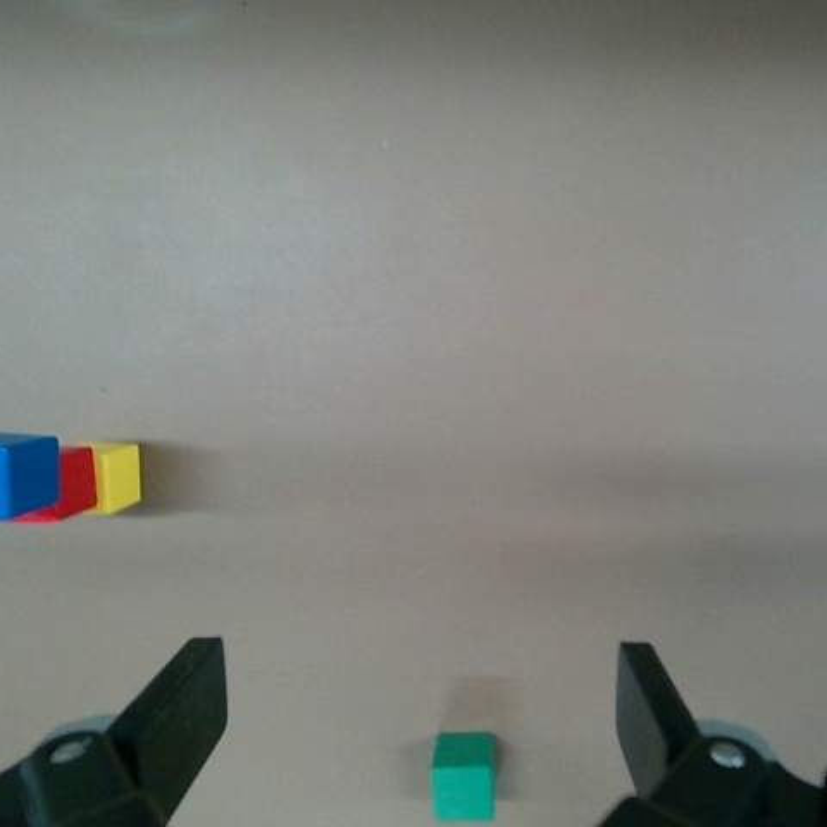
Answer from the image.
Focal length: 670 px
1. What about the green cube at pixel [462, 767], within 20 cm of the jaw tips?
Nope
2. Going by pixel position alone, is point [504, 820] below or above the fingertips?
Below
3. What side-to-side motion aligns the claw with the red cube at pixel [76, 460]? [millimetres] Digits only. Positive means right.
-283
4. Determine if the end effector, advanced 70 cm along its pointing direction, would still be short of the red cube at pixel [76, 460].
Nope
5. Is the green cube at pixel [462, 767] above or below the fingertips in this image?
Below
